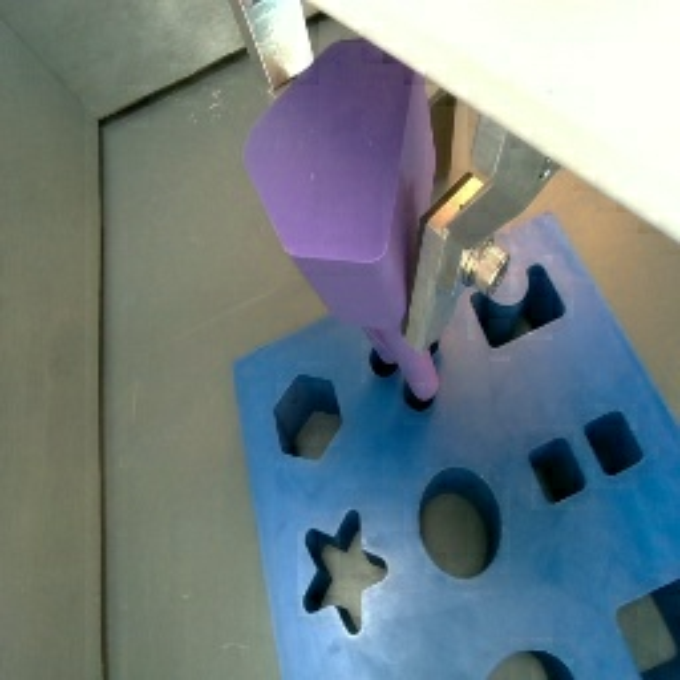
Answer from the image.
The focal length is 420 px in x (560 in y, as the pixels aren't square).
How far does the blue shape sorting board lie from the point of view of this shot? 23.2 cm.
